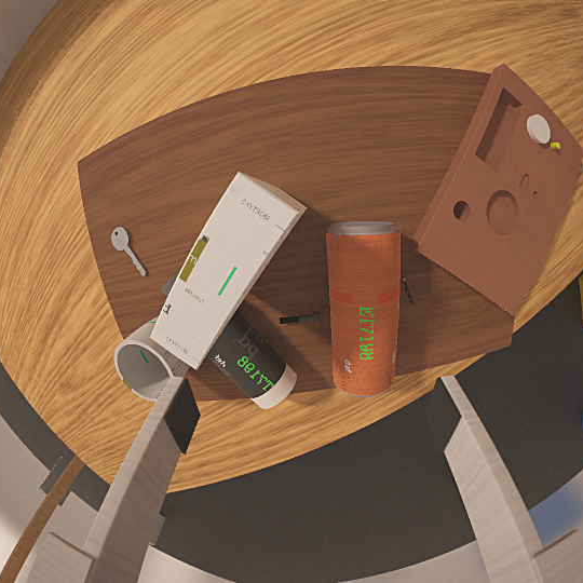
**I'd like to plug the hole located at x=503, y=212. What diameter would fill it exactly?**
3.9 cm.

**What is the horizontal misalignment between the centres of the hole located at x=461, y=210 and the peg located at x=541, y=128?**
12.6 cm.

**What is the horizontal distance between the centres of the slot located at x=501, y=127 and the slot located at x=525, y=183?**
5.4 cm.

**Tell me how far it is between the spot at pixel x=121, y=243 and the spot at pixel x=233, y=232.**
19.1 cm.

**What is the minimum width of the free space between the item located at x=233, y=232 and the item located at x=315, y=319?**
3.4 cm.

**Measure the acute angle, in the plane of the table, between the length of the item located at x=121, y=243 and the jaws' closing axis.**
47°.

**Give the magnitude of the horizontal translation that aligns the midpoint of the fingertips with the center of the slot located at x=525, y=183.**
21.4 cm.

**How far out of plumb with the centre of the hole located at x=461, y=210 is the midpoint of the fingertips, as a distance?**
13.7 cm.

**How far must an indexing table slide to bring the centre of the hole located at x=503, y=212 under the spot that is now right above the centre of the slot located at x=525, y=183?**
4.0 cm.

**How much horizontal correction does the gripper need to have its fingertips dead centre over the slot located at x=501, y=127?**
21.8 cm.

